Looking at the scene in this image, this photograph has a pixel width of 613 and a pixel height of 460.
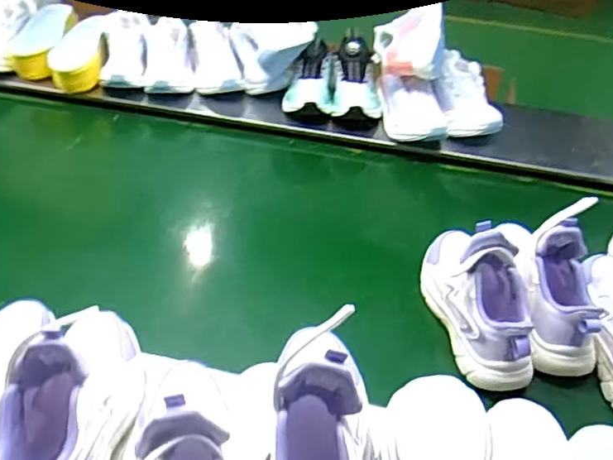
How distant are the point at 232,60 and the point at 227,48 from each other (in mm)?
30

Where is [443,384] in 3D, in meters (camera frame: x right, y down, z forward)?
(0.129, 0.145, 0.547)

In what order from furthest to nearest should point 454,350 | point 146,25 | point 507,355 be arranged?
point 146,25 > point 454,350 > point 507,355

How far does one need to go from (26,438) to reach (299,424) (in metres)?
0.249

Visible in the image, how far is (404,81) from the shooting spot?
42.70 inches

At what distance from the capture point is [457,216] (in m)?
1.021

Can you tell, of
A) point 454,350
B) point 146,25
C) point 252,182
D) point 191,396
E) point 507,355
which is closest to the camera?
point 191,396

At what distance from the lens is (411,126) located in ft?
3.533

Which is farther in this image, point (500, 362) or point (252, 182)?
point (252, 182)

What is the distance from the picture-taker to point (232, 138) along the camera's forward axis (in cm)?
115.6

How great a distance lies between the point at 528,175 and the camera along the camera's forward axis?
3.486 feet

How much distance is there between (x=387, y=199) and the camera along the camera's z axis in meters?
1.056

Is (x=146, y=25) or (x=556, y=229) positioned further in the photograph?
(x=146, y=25)

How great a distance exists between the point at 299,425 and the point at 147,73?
0.877 metres

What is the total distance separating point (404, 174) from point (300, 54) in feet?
1.009

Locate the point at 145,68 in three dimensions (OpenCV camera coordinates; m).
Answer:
(-0.324, -0.325, 1.165)

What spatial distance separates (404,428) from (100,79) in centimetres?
91.8

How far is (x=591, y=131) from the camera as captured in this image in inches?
42.91

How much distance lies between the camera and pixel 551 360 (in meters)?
0.696

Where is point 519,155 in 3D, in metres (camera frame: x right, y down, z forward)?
(0.415, -0.144, 1.130)

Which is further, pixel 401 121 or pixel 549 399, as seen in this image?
pixel 401 121

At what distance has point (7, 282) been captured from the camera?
0.853 metres

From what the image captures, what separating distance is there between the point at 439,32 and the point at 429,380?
27.50 inches
